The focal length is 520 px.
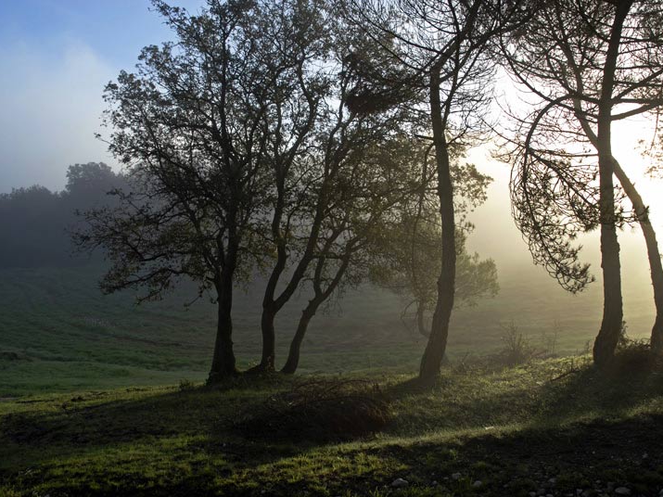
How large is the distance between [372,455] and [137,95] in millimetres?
16772

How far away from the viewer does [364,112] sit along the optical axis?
48.3 feet

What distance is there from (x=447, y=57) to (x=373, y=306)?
218 feet

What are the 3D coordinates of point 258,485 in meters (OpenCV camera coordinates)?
(-1.04, 3.35, 7.40)

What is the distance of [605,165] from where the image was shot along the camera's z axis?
14.3 m

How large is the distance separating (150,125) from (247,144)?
3841 mm

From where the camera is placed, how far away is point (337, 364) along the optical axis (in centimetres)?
4537

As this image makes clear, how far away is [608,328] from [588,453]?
316 inches

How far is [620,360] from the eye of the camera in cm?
1412

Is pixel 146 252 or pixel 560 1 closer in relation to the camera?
pixel 560 1

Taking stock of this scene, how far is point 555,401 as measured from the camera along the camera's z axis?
12268mm

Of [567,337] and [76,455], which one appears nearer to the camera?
[76,455]

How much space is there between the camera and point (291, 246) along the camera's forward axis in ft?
71.5

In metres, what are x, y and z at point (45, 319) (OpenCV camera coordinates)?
(-37.77, 9.38, 69.51)

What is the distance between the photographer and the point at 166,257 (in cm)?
2025

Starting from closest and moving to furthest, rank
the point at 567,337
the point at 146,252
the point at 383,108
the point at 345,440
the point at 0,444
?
1. the point at 345,440
2. the point at 0,444
3. the point at 383,108
4. the point at 146,252
5. the point at 567,337

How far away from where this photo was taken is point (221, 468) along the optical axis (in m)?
8.25

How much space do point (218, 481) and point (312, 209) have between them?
13182 mm

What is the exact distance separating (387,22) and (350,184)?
602cm

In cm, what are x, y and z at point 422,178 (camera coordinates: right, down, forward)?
(320, -247, 1835)

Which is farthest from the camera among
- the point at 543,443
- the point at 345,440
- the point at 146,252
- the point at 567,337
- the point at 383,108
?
the point at 567,337

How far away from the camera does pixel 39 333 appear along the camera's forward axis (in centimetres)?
6077

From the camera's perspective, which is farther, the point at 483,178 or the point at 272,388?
the point at 483,178
